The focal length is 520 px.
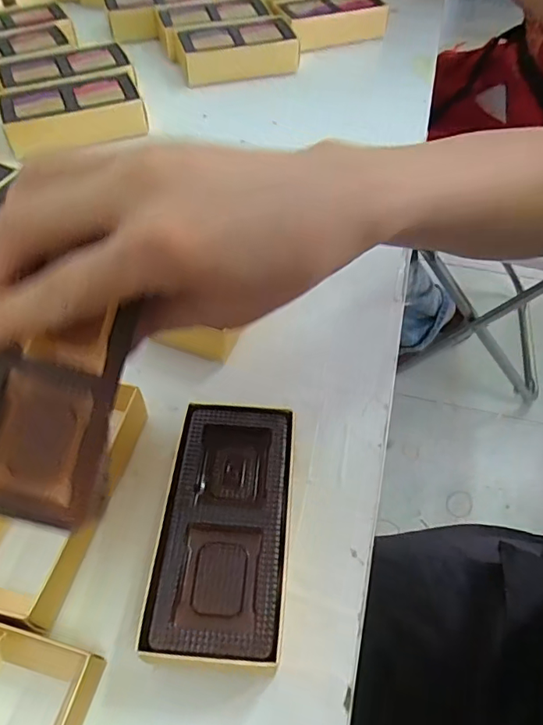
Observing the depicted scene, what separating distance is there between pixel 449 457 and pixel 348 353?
84.7 centimetres

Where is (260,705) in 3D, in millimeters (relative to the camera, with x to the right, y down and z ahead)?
(-4, 143, 217)

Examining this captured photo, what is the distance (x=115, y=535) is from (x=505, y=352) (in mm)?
961

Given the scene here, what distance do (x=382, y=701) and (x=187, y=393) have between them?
0.232 metres

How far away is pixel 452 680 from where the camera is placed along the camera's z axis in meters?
0.326

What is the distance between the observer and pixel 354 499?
0.887ft

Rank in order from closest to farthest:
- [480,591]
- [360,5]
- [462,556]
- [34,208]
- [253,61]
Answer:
[34,208] → [480,591] → [462,556] → [253,61] → [360,5]

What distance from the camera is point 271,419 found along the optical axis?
26.2 centimetres

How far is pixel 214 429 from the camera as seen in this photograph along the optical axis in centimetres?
26.0

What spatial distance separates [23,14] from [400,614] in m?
0.645

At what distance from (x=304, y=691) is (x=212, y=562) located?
0.066 metres

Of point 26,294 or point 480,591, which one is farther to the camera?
point 480,591

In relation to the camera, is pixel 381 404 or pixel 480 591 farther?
pixel 480 591

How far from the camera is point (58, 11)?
52.3 centimetres

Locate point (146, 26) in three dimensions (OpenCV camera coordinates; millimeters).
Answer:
(-129, -347, 536)

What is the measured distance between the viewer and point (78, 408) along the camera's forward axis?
195 mm

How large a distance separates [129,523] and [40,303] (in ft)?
0.450

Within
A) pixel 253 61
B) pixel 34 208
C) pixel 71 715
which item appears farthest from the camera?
pixel 253 61

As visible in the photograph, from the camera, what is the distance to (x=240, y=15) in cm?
52.5

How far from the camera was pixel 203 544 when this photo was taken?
0.230 m

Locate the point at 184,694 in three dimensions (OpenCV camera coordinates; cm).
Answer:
(-3.7, 14.0, 21.8)

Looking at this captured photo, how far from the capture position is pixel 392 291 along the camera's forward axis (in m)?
0.353

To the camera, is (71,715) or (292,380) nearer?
(71,715)
